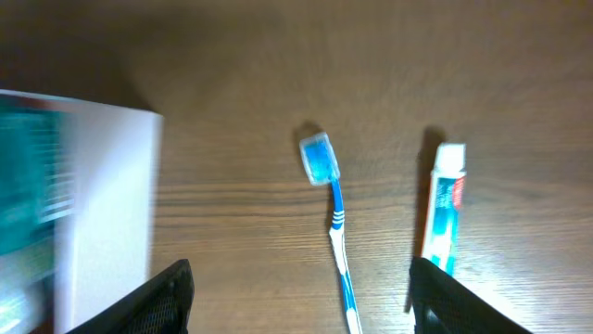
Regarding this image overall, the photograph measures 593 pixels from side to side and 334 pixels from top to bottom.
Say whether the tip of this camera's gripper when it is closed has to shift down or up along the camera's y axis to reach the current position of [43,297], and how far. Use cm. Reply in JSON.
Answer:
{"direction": "down", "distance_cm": 4.1}

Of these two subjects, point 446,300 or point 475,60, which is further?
point 475,60

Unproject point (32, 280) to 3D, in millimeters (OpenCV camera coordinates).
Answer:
(-145, 64, 165)

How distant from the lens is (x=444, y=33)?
0.727ft

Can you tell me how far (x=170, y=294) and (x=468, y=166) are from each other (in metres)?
0.228

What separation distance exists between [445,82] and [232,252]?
0.216 m

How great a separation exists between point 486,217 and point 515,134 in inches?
2.62

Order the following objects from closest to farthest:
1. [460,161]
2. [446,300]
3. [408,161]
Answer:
[446,300] → [460,161] → [408,161]

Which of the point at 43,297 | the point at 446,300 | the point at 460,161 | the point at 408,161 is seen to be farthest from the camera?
the point at 408,161

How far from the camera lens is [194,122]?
0.243 m

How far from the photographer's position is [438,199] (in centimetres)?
21.7

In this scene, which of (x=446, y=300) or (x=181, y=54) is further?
(x=181, y=54)

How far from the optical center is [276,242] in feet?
0.814

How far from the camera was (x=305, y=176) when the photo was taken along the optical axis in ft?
0.790

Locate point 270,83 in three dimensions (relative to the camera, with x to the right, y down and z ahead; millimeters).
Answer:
(-19, -64, 235)

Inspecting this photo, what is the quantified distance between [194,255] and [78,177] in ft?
0.389

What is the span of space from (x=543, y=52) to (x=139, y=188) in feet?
1.046

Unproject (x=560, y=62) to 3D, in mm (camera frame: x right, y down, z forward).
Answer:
(195, -75, 218)

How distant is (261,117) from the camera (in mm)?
238

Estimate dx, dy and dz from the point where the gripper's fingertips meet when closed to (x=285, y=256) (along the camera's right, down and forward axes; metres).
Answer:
(-0.006, 0.040, 0.154)

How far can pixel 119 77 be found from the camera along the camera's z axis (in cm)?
24.3

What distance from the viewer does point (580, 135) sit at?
8.75 inches

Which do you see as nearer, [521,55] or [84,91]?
[521,55]

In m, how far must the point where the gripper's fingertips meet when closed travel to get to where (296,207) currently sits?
0.149

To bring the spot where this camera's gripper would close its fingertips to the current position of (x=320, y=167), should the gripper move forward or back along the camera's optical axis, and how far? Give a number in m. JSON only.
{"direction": "forward", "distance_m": 0.131}

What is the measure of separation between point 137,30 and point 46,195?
148 mm

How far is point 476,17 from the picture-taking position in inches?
8.62
